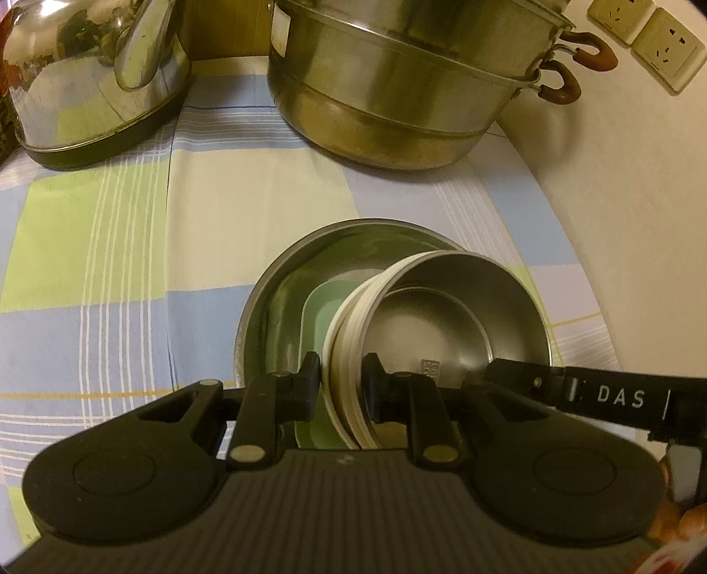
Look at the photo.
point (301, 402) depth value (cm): 9.8
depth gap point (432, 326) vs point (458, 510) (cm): 15.2
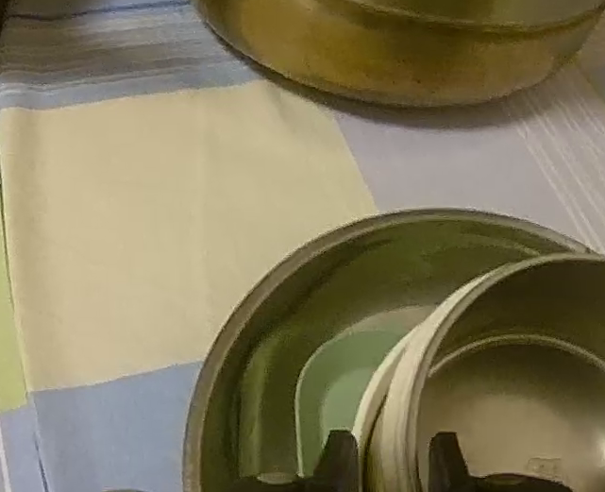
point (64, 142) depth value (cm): 32.3
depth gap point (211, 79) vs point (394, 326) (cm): 8.5
